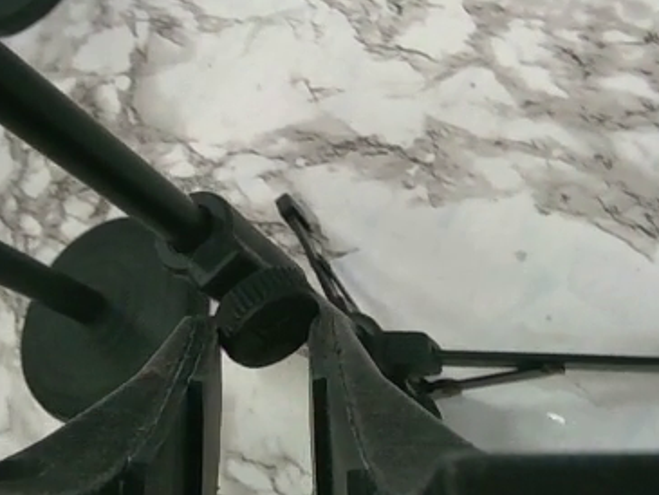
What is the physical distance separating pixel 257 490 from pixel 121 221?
6.15 inches

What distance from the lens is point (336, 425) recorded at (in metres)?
0.09

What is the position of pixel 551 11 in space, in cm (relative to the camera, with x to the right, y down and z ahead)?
(10.1, -10.8, 32.6)

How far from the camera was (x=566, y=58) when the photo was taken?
0.31 meters

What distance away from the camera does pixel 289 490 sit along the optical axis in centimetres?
28.3

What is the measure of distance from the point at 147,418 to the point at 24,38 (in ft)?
1.64

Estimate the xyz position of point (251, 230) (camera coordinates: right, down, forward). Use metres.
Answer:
(-0.016, -0.004, 0.149)

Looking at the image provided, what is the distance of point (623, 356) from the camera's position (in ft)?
0.83

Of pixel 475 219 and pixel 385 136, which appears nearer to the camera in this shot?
pixel 475 219

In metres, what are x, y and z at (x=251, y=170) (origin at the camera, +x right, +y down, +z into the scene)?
(-0.040, -0.039, 0.362)

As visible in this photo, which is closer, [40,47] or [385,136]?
[385,136]

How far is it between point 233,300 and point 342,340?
0.02 metres

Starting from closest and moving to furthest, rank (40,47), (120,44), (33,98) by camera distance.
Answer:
(33,98) < (120,44) < (40,47)

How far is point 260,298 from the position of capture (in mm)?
135

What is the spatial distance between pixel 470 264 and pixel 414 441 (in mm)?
215

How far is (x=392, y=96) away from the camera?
344mm

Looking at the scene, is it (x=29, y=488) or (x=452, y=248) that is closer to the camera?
(x=29, y=488)

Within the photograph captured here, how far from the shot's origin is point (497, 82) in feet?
1.06

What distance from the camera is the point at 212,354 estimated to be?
0.408ft

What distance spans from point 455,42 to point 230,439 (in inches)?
8.33

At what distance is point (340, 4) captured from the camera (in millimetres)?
385

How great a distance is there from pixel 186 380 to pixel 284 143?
266 millimetres

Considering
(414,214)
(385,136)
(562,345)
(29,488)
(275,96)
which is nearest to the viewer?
(29,488)
